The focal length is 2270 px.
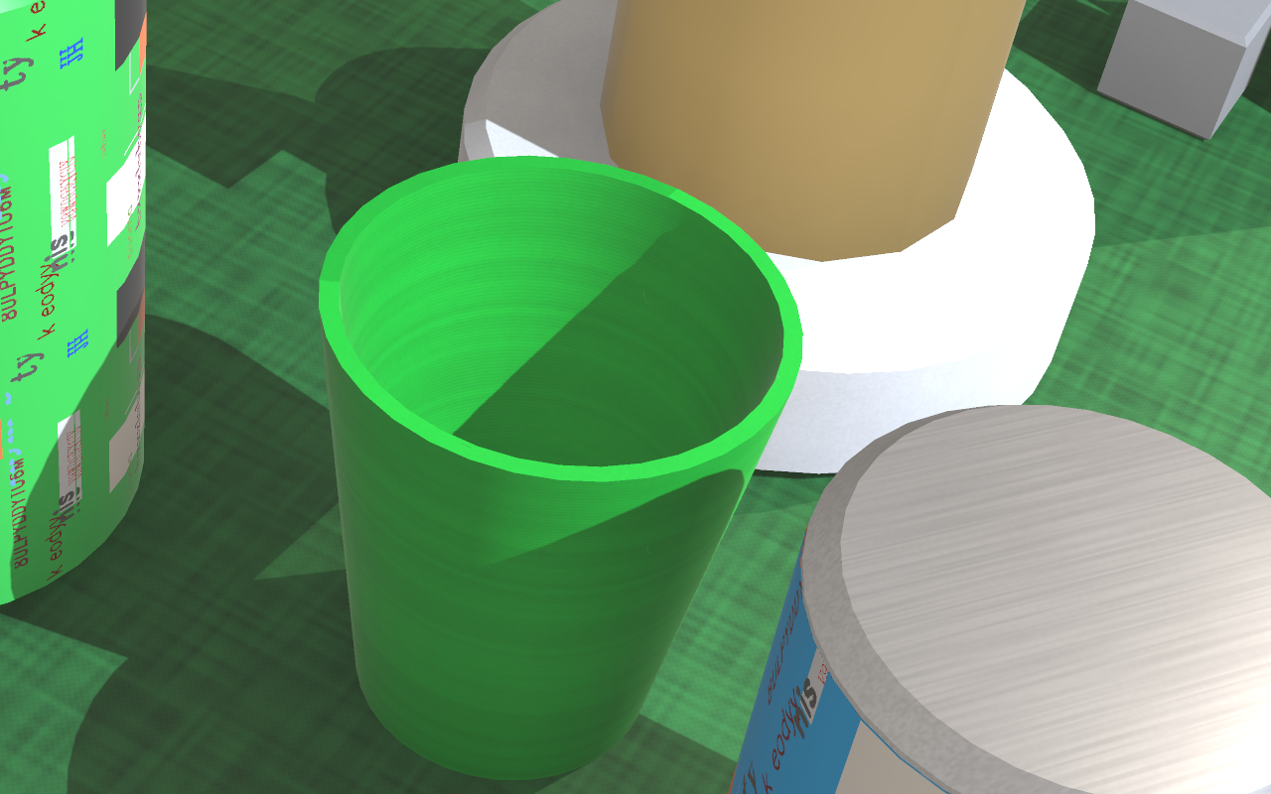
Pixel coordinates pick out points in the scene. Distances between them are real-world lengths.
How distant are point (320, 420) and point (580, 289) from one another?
0.262 feet

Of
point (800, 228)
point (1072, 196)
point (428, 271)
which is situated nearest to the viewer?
point (428, 271)

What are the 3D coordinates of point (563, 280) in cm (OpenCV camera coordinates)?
(-1.2, -2.0, 38.4)

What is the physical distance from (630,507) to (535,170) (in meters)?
0.070

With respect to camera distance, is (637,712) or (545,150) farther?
(545,150)

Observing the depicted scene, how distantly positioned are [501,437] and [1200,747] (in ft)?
0.544

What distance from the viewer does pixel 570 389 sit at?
0.397 metres

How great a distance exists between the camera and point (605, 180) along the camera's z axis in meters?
0.373

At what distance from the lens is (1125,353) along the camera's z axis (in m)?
0.493

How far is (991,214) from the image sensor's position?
0.463 m

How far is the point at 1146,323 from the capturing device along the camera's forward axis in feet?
1.646

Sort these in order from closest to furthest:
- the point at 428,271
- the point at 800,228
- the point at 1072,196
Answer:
the point at 428,271 → the point at 800,228 → the point at 1072,196

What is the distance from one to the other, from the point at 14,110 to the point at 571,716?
131 mm

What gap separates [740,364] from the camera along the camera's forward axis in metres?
0.368

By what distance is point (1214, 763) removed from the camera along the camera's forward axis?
0.266 meters

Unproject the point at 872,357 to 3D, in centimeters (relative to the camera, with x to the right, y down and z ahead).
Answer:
(4.5, -0.7, 42.9)

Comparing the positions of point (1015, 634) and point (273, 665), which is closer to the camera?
point (1015, 634)

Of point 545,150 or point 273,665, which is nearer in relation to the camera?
point 273,665

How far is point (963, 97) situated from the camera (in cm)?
43.0

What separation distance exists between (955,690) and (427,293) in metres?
0.140

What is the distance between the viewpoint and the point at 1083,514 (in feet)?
0.963

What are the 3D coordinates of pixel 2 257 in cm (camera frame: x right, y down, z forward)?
(-9.4, -2.1, 33.9)

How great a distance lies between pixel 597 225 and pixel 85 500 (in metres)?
0.100
